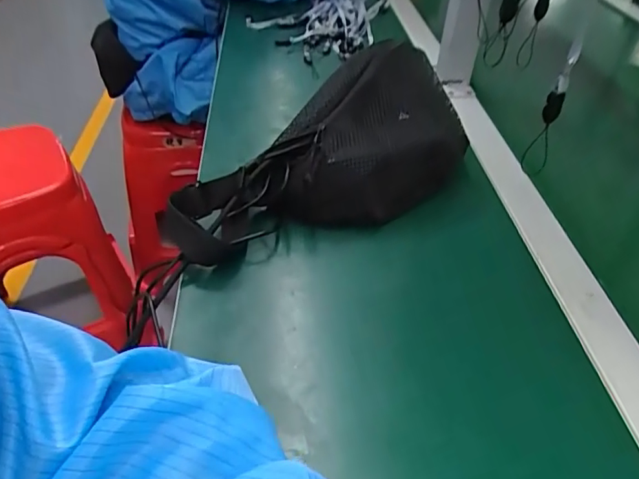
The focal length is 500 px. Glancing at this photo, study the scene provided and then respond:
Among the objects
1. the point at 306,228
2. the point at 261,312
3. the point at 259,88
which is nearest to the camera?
the point at 261,312

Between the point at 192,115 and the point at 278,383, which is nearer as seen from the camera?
the point at 278,383

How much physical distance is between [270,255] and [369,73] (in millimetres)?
192

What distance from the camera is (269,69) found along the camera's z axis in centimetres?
67.4

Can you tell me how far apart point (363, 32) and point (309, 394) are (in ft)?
2.007

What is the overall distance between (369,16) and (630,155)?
64.1 cm

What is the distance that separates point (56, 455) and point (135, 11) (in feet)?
2.923

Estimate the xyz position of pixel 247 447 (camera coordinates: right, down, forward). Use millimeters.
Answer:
(-33, 96, 229)

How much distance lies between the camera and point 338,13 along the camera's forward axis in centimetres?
76.1

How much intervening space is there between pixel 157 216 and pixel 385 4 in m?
0.897

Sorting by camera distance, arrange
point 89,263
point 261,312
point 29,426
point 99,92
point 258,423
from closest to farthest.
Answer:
point 29,426, point 258,423, point 261,312, point 89,263, point 99,92

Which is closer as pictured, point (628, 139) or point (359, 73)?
point (359, 73)

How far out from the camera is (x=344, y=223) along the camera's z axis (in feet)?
1.463

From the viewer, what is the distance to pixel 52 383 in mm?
242

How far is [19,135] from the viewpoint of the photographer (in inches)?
38.40

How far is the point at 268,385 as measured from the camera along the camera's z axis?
1.077 feet

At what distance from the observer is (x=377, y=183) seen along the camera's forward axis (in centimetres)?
44.9

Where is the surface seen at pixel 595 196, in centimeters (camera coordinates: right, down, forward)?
(59.6, -9.3, 107.1)

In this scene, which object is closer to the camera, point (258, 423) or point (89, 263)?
point (258, 423)

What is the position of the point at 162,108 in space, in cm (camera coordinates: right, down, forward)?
(-34.1, -28.4, 107.7)

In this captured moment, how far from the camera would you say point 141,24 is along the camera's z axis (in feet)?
3.022

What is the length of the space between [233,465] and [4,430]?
0.103 meters

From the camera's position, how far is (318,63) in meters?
0.705
